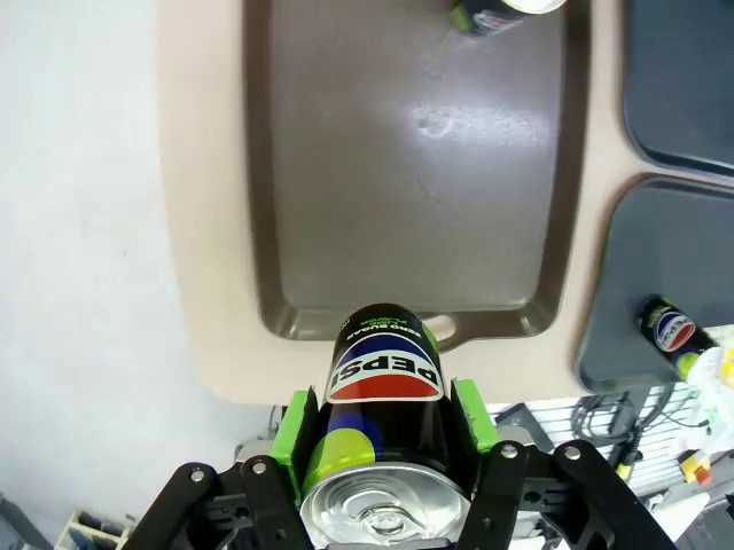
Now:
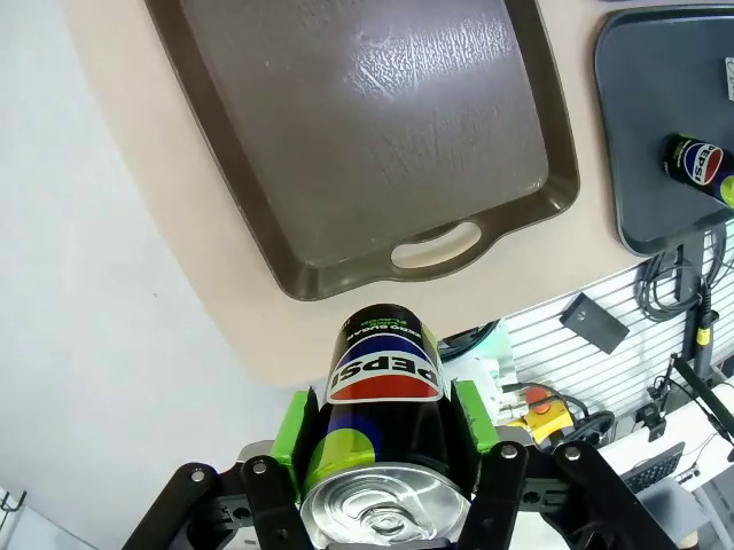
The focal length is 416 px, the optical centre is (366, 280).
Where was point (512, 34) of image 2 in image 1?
[550, 166]
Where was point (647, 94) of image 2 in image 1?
[648, 254]
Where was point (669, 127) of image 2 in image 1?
[655, 289]
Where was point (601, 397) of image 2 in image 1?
hidden
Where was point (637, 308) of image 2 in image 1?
[568, 430]
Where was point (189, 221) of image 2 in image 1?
[198, 223]
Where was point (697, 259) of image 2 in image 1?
[639, 403]
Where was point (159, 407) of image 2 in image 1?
[89, 358]
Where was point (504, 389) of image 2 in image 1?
hidden
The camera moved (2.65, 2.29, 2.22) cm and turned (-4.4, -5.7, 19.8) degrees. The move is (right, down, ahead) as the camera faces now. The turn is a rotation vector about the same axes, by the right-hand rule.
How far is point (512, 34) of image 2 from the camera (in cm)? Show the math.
Same point in image 1: (550, 166)
Lens distortion: too large to triangulate
Estimated depth ≈ 29.1 cm
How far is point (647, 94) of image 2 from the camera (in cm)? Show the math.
Same point in image 1: (648, 254)
Lens distortion: too large to triangulate
Estimated depth ≈ 31.7 cm
